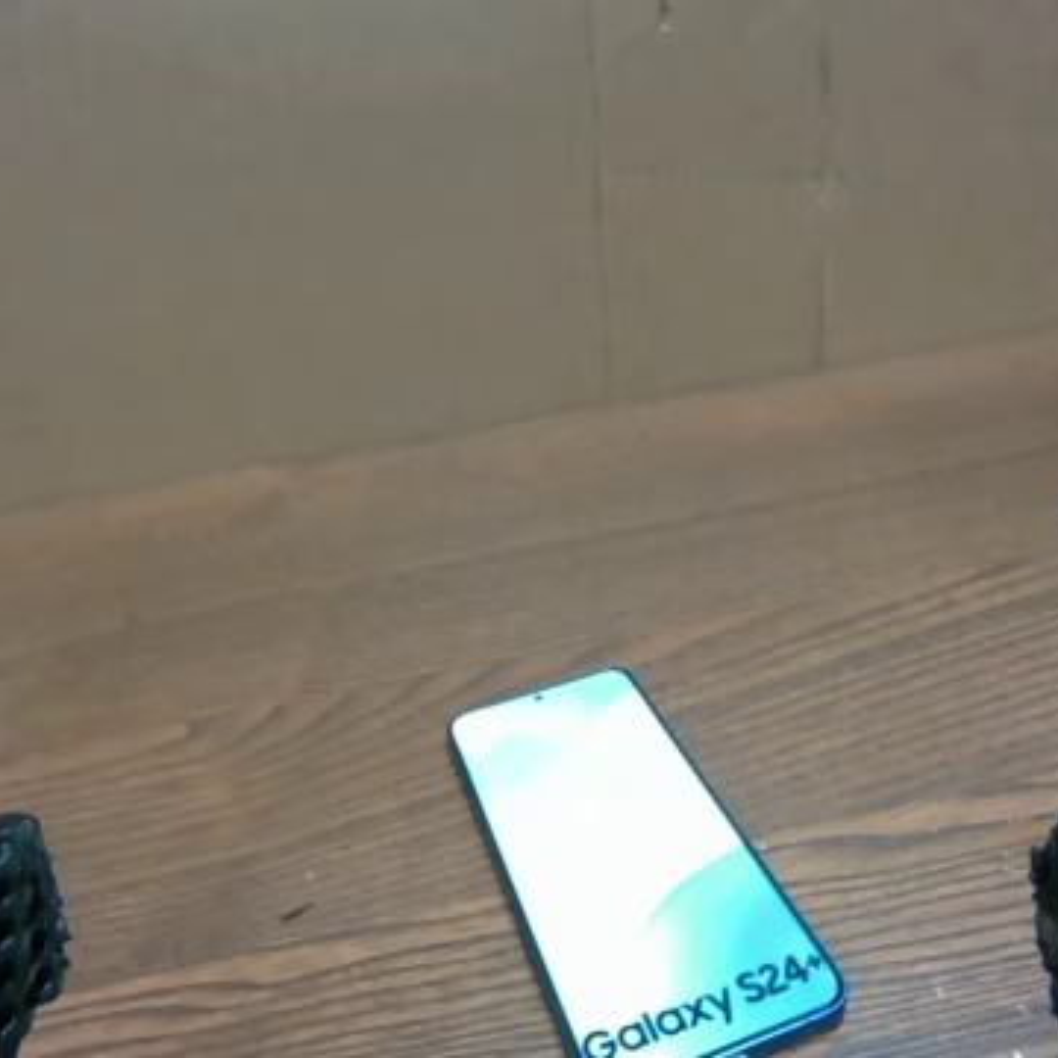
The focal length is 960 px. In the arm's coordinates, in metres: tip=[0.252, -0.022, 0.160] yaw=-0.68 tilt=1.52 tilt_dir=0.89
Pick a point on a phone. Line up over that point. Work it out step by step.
Phone: pixel (686, 968)
Where the gripper would land: below the image
Offset right in the image ~ 0.031 m
Offset up in the image ~ 0.103 m
Image right, in the arm's axes = (cos(yaw), sin(yaw)) = (cos(-0.68), sin(-0.68)) = (0.778, -0.629)
Image up, in the arm's axes = (-sin(yaw), cos(yaw)) = (0.629, 0.778)
Move = offset right * image right + offset up * image up = 0.031 * (0.778, -0.629) + 0.103 * (0.629, 0.778) = (0.089, 0.061) m
New position = tip + move = (0.252, -0.022) + (0.089, 0.061) = (0.341, 0.039) m
Distance to move = sqrt(0.089**2 + 0.061**2) = 0.108 m
Lined up already (within 0.02 m)? 0.108 >= 0.02, so no
